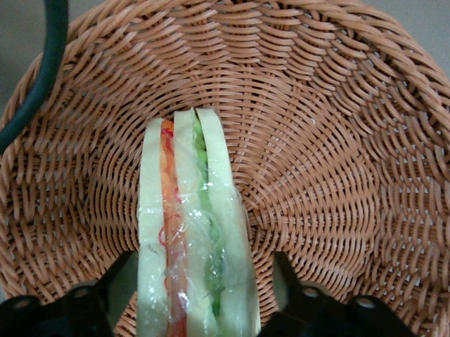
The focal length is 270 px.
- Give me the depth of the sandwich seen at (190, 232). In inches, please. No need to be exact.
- 5 inches
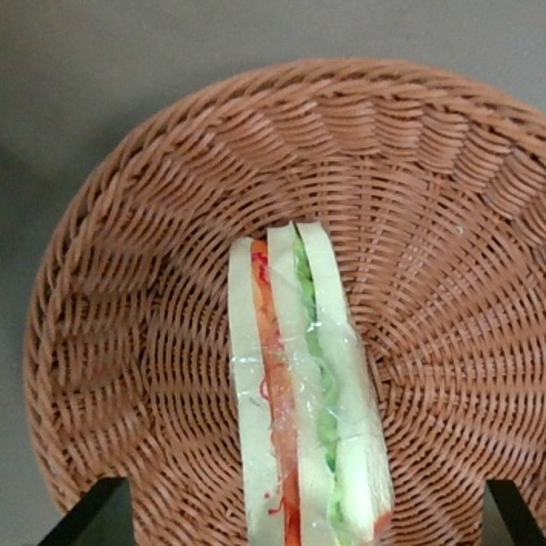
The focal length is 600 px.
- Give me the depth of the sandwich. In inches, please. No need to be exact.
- 9 inches
